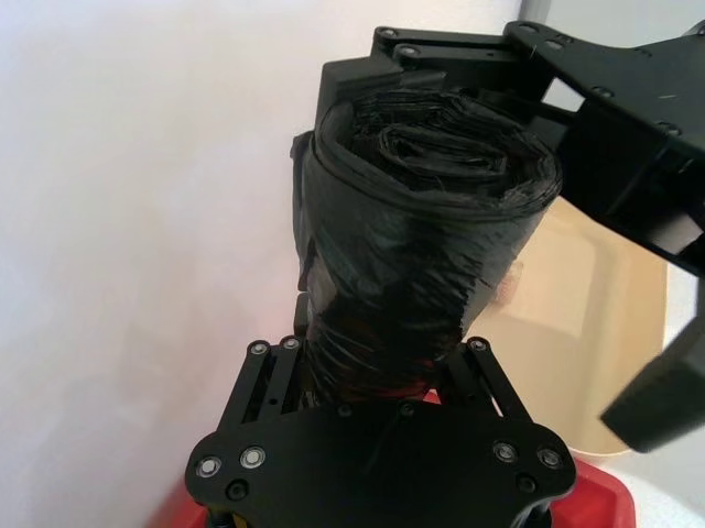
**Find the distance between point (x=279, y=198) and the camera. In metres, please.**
The depth is 0.276 metres.

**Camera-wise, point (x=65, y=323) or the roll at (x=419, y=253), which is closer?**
It looks like the roll at (x=419, y=253) is nearer.

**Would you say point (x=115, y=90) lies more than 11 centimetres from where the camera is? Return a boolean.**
true

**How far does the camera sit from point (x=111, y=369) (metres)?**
Approximately 0.200 metres.

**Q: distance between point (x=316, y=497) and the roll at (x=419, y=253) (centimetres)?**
Around 5.5 centimetres.

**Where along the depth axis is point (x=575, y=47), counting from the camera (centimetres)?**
Estimated at 10.8 centimetres.

